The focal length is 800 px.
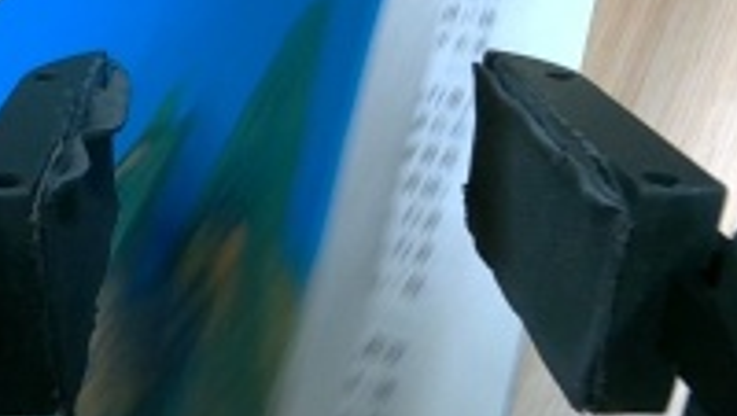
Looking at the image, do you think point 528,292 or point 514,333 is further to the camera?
point 514,333

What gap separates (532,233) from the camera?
0.095 m

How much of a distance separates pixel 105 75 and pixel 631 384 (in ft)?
0.231

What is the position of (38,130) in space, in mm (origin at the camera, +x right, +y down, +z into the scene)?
(-35, -8, 82)

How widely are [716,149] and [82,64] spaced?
136 mm

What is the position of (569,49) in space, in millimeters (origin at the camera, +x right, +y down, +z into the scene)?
(44, -36, 185)

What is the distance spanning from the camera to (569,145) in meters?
0.088

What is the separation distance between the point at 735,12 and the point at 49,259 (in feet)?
0.558

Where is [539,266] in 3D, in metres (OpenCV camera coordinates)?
(0.018, 0.006, 0.094)

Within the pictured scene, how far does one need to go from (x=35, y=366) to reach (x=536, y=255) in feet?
0.181

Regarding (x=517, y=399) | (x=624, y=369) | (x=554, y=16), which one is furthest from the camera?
(x=554, y=16)

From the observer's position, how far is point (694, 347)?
8.0cm

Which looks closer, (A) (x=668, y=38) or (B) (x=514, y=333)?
(B) (x=514, y=333)

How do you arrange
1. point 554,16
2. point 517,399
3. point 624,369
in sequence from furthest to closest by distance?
point 554,16, point 517,399, point 624,369

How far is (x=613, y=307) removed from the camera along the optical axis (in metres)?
0.082

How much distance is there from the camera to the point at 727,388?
7.7 cm

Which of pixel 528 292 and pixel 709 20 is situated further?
pixel 709 20

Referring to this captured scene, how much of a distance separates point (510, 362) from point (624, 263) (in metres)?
0.088

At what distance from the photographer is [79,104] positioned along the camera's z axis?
0.089 metres

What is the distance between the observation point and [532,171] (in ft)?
0.306

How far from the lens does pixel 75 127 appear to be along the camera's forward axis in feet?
0.278

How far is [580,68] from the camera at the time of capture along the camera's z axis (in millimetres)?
187
